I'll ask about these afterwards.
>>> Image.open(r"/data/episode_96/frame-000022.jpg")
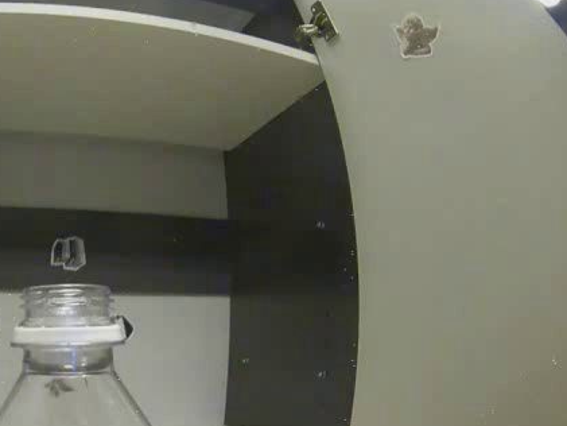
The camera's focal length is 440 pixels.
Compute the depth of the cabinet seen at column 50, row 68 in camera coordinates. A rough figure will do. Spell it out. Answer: thirty-seven centimetres
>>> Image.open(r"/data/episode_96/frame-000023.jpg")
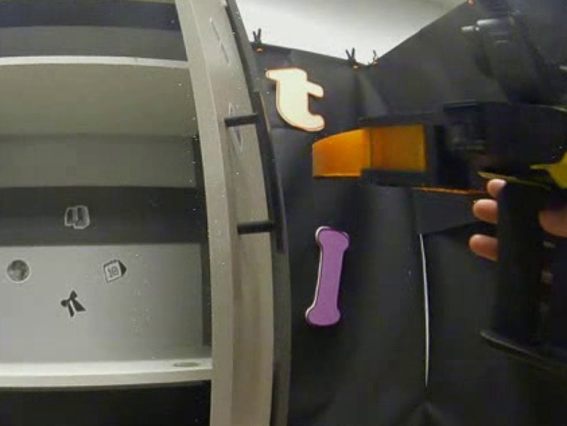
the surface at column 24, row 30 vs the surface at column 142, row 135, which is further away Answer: the surface at column 142, row 135
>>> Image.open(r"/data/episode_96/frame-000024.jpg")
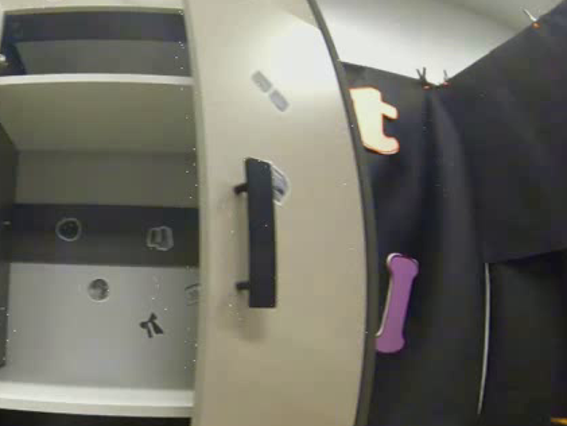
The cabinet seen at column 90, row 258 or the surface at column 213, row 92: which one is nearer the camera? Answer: the surface at column 213, row 92
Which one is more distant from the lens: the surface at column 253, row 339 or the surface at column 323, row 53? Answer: the surface at column 323, row 53
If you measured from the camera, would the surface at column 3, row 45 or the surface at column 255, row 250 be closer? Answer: the surface at column 255, row 250
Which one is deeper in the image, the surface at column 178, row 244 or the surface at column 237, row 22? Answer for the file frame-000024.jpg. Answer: the surface at column 178, row 244
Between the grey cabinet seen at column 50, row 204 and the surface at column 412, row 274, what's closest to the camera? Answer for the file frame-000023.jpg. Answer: the grey cabinet seen at column 50, row 204
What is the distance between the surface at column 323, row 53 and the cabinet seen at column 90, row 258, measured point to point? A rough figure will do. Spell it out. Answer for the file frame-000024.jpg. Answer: fifty-four centimetres
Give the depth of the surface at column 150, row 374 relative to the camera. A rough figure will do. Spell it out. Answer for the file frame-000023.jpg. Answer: forty-four centimetres
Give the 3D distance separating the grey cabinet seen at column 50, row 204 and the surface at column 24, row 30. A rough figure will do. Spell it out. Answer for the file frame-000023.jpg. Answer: thirty-six centimetres
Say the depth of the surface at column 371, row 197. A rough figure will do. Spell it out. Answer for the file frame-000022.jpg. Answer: thirty-seven centimetres
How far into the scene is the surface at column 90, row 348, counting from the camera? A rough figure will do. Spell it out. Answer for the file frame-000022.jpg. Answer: ten centimetres
